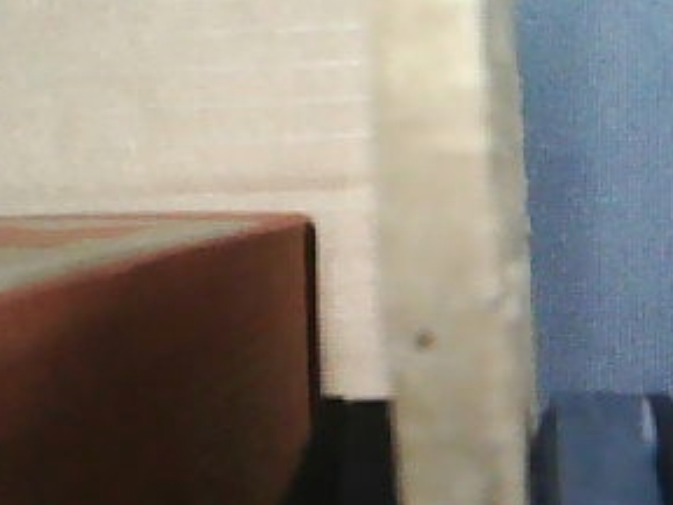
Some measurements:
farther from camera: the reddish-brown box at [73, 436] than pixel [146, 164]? No.
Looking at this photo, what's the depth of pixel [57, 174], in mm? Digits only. 274
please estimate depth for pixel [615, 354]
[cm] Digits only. 51
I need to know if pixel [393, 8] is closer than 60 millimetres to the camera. No.
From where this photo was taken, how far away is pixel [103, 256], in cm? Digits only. 14
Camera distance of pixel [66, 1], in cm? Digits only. 27
